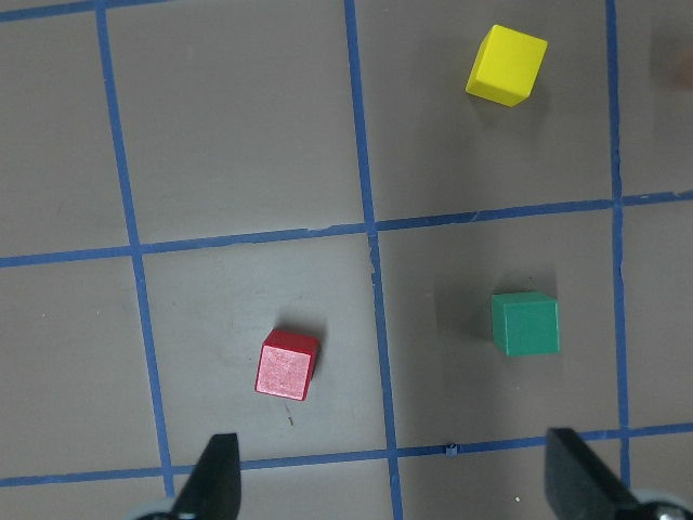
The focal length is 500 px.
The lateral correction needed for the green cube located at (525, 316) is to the right.
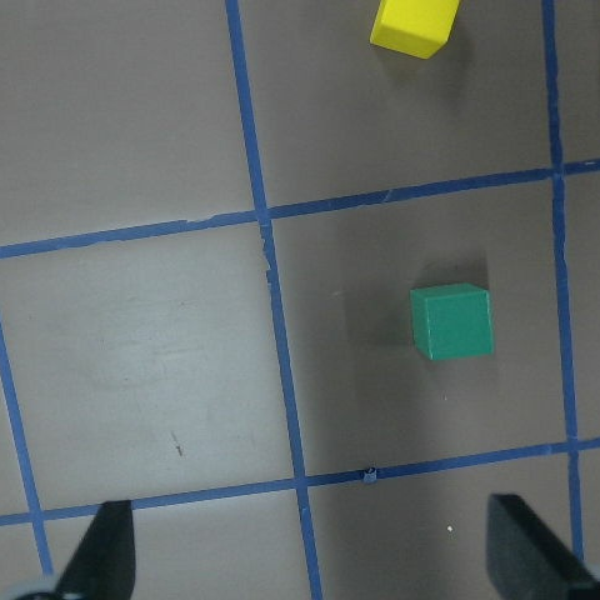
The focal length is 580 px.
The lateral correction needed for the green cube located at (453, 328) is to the right.
